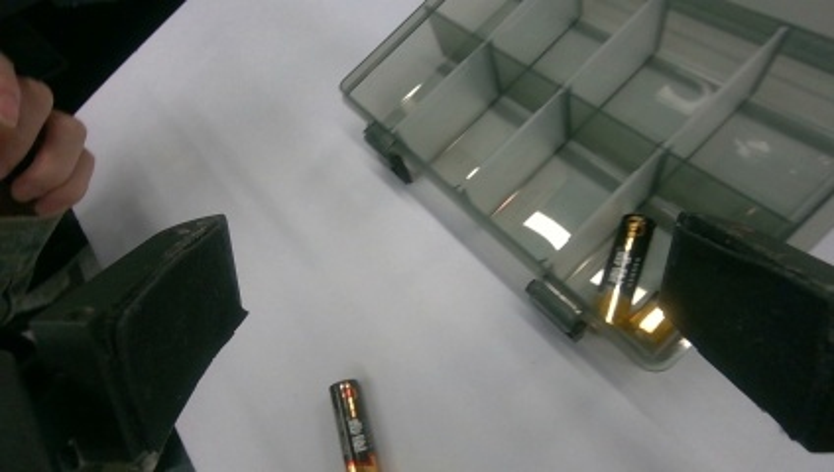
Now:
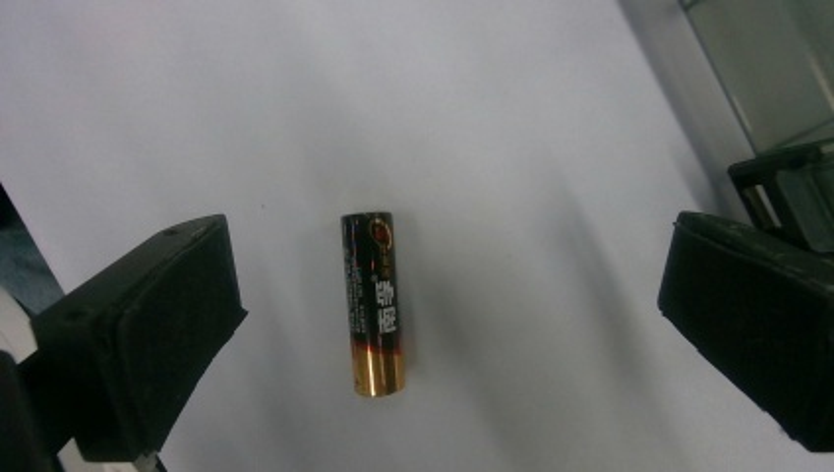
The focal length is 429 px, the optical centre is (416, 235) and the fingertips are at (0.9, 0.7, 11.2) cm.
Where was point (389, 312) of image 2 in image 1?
[359, 438]
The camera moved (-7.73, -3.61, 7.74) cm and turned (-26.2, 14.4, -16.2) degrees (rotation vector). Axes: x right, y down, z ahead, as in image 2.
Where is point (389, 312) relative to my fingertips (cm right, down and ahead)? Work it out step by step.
In image 1: (359, 438)
Lens distortion: small
Corrected for the turn = (359, 438) rotated by (26.2, -14.4, 16.2) degrees = (226, 198)
Disparity in x = 226 - 389 = -163 px
Pixels from centre = 226 - 416 = -190 px
Depth = (focal length * move right - pixels from centre * move ahead) / disparity = (429 * (-7.73) - (-190) * 7.74) / (-163) = (-3316.17 - (-1470.6)) / (-163) = -1845.57 / (-163) = 11.3 cm
Right of the camera = (x - centre x) * depth / focal length = (389 - 416) * 11.3 / 429 = -0.7 cm
Down from the camera = (y - centre y) * depth / focal length = (312 - 235) * 11.3 / 429 = 2.0 cm
Offset = (right, down, depth) - fingertips = (-0.7, 2.0, 11.3) - (0.9, 0.7, 11.2) = (-1.6, 1.3, 0.1) cm
Is that point where the fingertips would close? maybe
